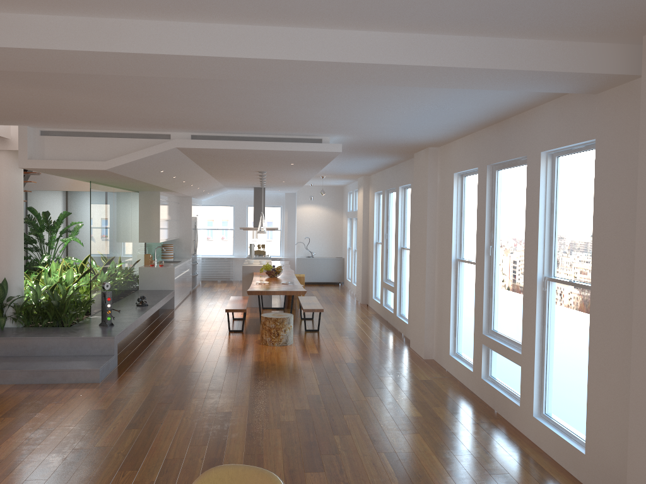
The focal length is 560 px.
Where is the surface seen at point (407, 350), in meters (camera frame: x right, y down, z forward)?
(1.16, 1.49, 7.64)

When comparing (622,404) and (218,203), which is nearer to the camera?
(622,404)

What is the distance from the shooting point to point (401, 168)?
354 inches

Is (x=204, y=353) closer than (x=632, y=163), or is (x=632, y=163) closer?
(x=632, y=163)

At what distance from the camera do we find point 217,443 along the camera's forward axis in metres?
4.38

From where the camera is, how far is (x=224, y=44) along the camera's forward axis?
2.97m

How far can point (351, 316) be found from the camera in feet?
33.7

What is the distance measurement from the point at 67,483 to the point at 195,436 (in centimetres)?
106

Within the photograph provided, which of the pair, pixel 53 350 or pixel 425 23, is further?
pixel 53 350

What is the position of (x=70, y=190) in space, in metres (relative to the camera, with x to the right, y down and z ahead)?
(-5.00, -1.03, 11.11)

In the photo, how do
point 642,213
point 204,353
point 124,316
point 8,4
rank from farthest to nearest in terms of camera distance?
point 124,316, point 204,353, point 642,213, point 8,4

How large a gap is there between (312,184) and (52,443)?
11.1m

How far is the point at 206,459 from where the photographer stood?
162 inches

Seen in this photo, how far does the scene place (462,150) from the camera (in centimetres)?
620

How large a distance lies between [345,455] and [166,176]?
5278mm

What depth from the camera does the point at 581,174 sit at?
4.06 metres

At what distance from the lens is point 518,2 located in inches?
103

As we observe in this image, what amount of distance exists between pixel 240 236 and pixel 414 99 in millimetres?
12082

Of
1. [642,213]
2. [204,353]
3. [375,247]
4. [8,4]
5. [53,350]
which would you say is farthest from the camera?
[375,247]

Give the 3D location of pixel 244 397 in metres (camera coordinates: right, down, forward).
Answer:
(-0.78, 1.54, 5.54)

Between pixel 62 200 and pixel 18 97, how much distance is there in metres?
7.28

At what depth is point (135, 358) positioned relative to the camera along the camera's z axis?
6981 mm

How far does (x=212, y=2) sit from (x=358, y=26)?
78cm
